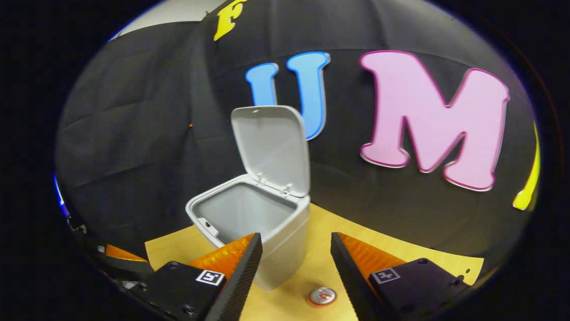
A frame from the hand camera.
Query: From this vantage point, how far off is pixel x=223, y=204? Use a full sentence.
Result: From the lens, pixel x=223, y=204 is about 14.6 in away.
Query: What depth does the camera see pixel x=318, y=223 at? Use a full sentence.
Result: In this image, the depth of pixel x=318, y=223 is roughly 22.0 in.
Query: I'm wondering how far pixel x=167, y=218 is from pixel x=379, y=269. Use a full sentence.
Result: distance from pixel x=379, y=269 to pixel x=167, y=218 is roughly 48.5 in
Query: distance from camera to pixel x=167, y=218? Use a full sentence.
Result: Along the camera's viewing axis, pixel x=167, y=218 is 33.4 in out.
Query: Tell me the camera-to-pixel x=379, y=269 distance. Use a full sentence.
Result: Pixel x=379, y=269 sits 2.5 in from the camera.
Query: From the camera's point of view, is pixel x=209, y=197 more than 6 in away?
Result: yep
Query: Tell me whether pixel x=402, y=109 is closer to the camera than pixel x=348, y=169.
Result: yep
